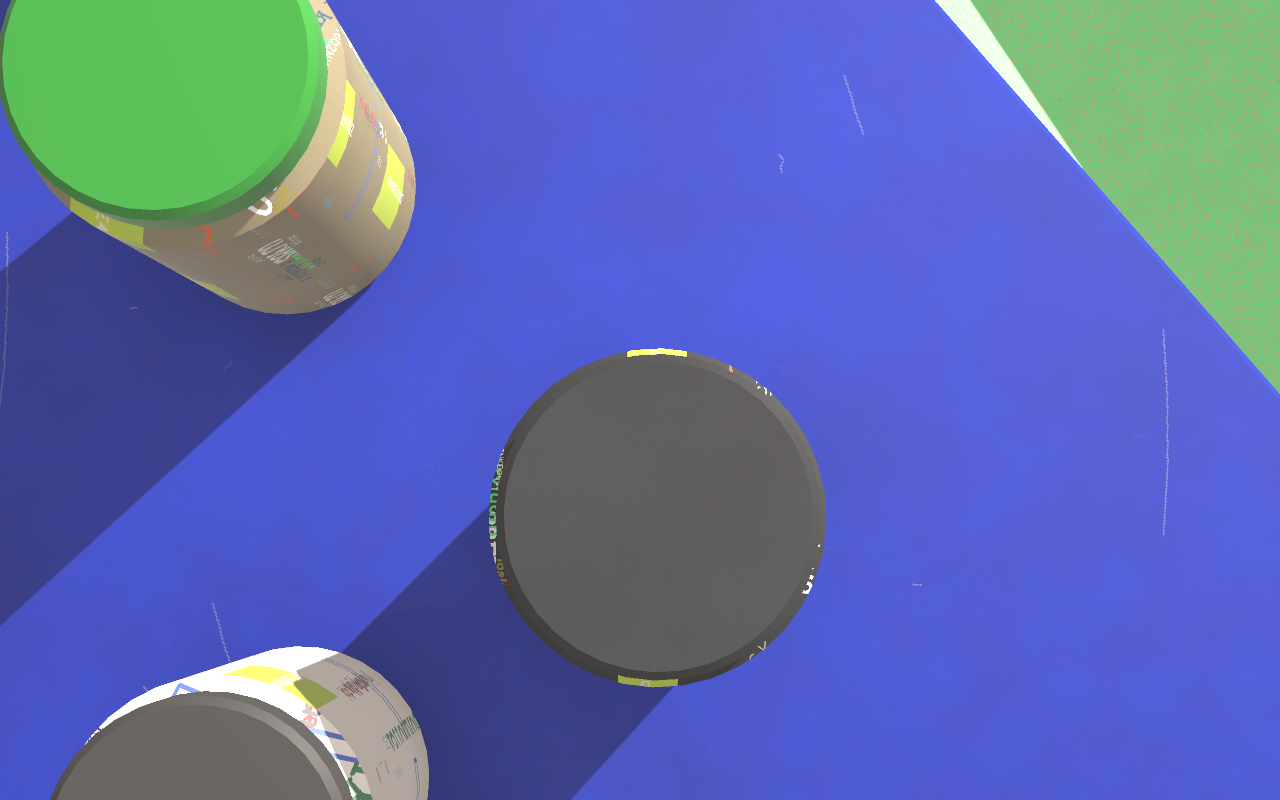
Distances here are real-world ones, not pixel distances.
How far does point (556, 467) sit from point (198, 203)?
0.330ft

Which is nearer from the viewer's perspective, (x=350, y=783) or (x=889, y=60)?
(x=350, y=783)

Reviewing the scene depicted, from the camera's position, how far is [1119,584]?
519 mm

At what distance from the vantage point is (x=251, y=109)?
0.379 m

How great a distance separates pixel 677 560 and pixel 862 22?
0.234 meters

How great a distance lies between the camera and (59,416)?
1.716ft

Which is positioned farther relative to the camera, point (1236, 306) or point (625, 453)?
point (1236, 306)

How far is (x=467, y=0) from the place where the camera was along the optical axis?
533 mm

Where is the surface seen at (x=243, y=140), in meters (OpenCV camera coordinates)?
(-0.090, -0.059, 0.378)

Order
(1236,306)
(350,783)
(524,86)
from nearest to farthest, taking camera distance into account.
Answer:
(350,783)
(524,86)
(1236,306)

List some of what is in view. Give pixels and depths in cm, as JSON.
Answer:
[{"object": "jar", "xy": [214, 140], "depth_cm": 37.8}]

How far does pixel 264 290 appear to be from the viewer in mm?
470

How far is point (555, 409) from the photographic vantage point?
37.2 cm

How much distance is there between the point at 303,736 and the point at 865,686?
19.3 cm

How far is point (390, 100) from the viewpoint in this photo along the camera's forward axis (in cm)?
53.1

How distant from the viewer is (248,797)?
38.9 centimetres

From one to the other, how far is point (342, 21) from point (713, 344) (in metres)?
0.157

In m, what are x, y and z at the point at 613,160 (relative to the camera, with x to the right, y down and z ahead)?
(-0.008, -0.076, 0.529)
